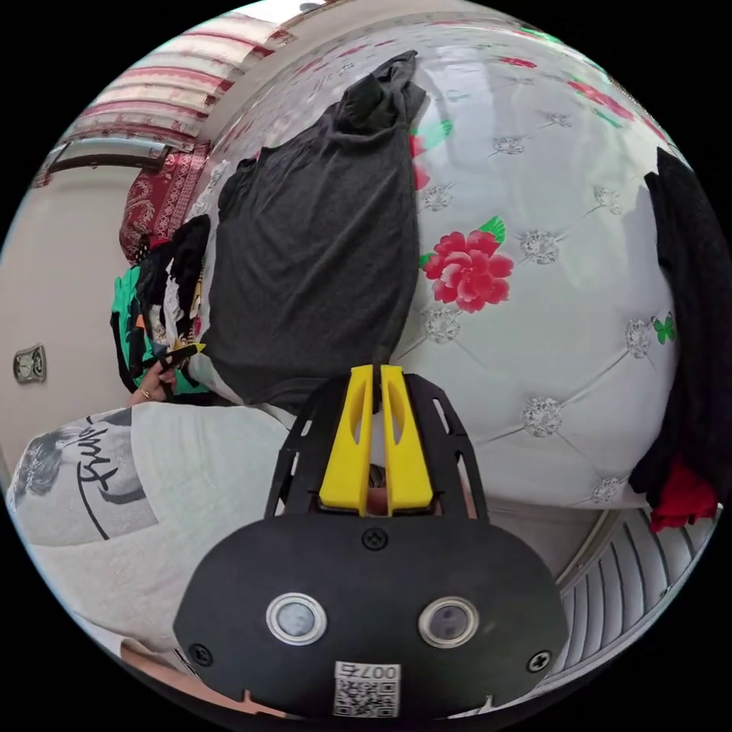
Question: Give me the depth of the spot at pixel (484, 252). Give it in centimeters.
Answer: Around 16.0 centimeters.

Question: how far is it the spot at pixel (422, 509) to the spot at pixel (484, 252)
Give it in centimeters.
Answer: Around 20.7 centimeters, point to point.

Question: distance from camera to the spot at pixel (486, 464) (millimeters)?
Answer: 174 millimeters or so.

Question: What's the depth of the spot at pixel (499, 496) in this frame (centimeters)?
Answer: Approximately 17.2 centimeters.

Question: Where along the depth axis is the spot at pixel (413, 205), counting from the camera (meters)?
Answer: 0.187 meters or so.

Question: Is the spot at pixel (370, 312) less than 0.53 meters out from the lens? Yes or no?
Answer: Yes.

